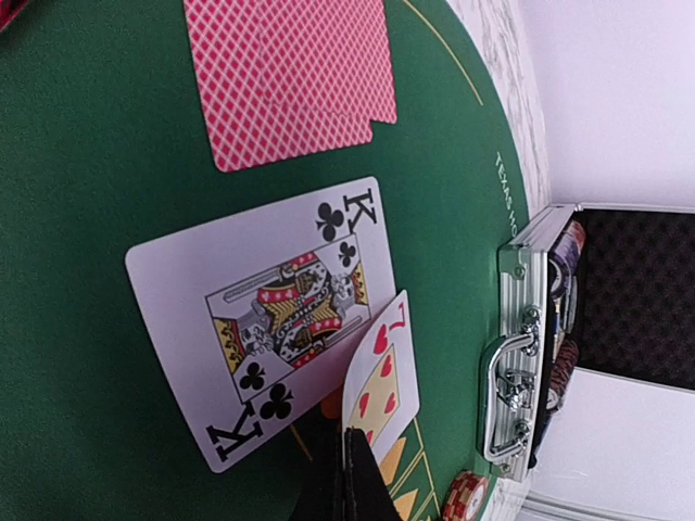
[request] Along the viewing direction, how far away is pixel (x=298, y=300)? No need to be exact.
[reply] Approx. 0.11 meters
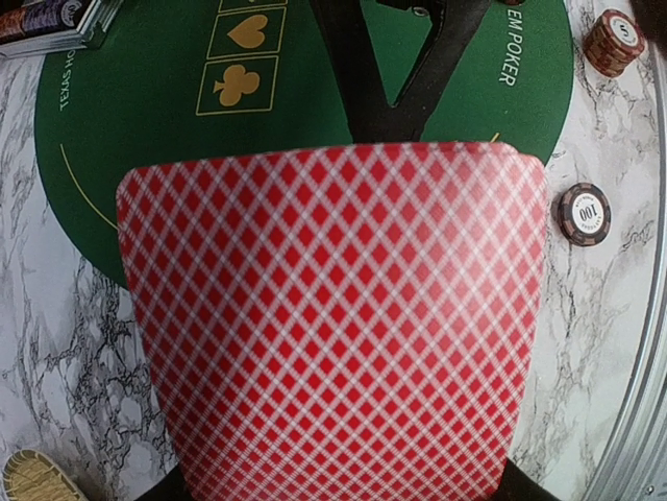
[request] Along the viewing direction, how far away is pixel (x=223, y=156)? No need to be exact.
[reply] Approx. 0.21 meters
